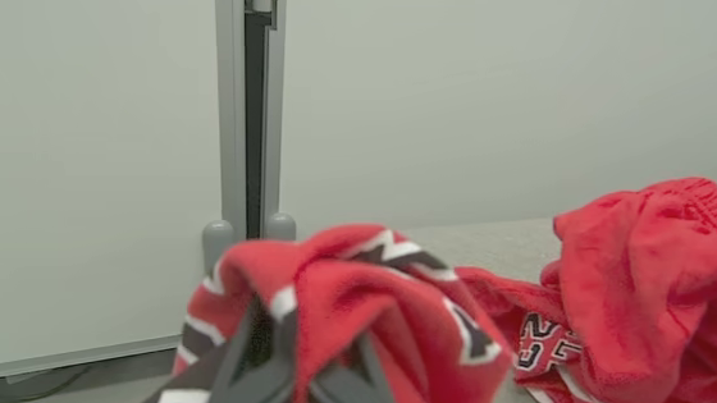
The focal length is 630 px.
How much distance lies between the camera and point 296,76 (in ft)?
2.405

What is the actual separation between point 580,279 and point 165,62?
523mm

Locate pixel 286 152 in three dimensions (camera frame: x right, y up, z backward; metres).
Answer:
(-0.090, 0.059, -0.768)

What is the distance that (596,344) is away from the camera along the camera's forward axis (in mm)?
259

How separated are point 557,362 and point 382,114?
525 mm

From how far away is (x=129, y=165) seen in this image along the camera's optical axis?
0.698 metres

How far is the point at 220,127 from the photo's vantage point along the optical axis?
28.49 inches

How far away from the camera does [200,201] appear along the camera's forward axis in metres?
0.748

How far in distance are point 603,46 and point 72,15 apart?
648 mm

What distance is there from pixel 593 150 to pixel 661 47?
0.157 m

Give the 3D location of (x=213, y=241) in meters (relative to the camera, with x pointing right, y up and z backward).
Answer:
(-0.181, -0.049, -0.764)

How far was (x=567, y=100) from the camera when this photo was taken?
0.877 meters

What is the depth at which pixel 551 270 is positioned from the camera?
0.357 meters

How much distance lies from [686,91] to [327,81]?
54.0cm

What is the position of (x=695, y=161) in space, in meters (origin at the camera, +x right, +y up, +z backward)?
(0.517, 0.059, -1.010)

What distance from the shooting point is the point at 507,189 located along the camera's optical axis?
35.72 inches

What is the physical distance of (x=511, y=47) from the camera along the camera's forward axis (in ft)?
2.667
